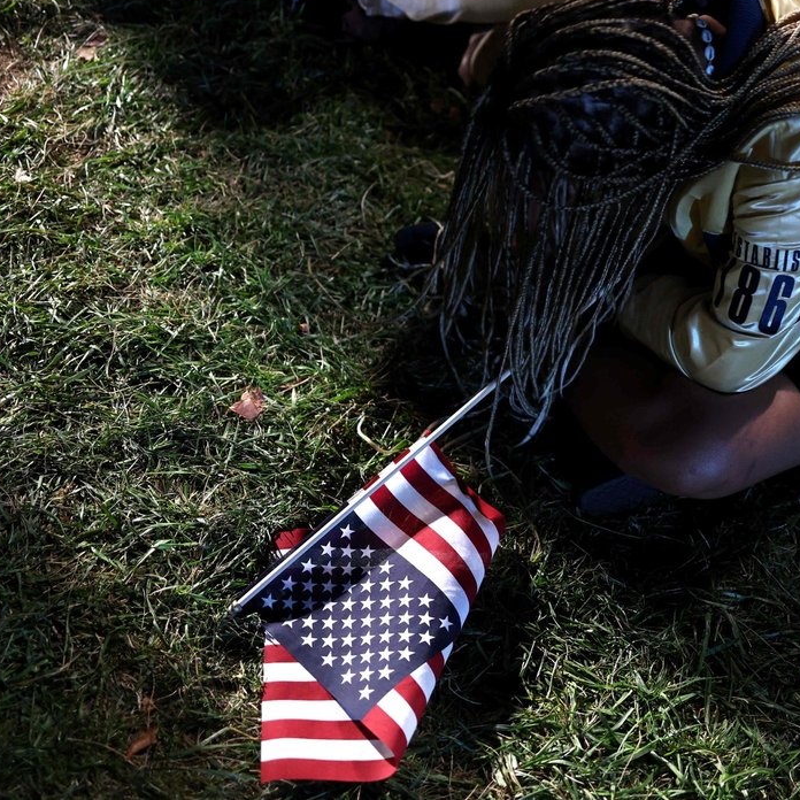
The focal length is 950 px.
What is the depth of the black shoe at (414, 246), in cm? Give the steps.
Opposite edges: (393, 241), (437, 241)
Actual span parallel to the image plane: about 12.7 cm
Apparent span = 437 - 393 = 44 px
Depth = focal length * actual span / apparent span = 950 * 12.7 / 44 = 274.2 cm
